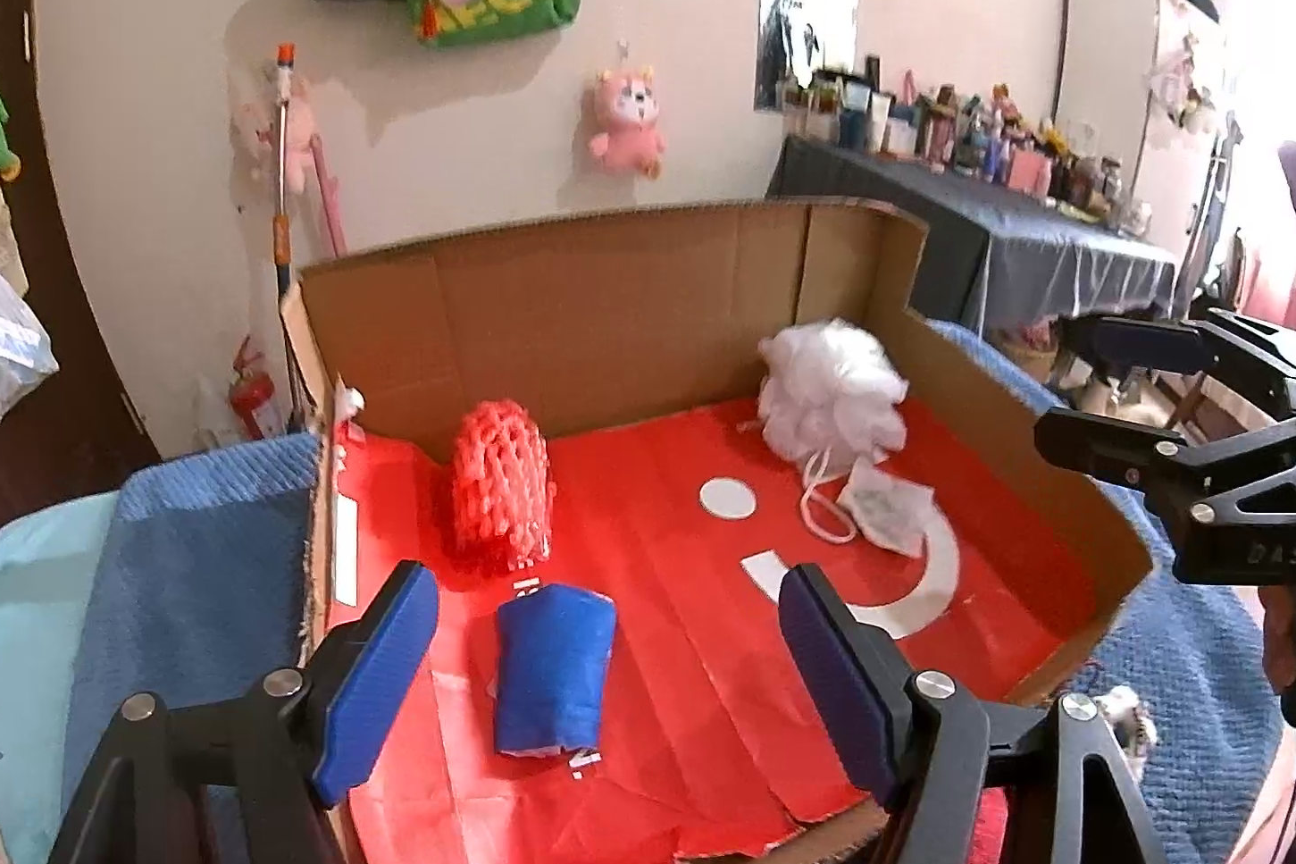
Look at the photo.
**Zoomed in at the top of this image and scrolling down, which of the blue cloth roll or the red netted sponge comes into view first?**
the red netted sponge

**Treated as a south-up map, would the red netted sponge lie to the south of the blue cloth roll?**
yes

